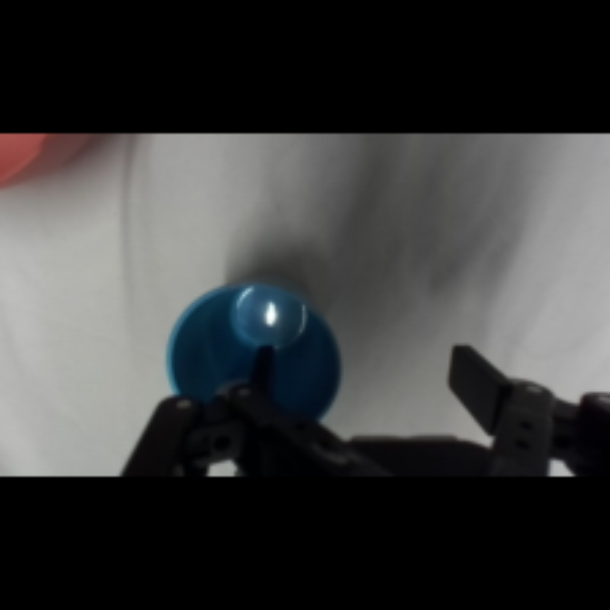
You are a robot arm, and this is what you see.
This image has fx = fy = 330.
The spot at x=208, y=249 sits 215 mm from the camera.
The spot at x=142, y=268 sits 219 mm from the camera.
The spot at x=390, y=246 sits 211 mm from the camera.
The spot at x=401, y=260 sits 213 mm from the camera.
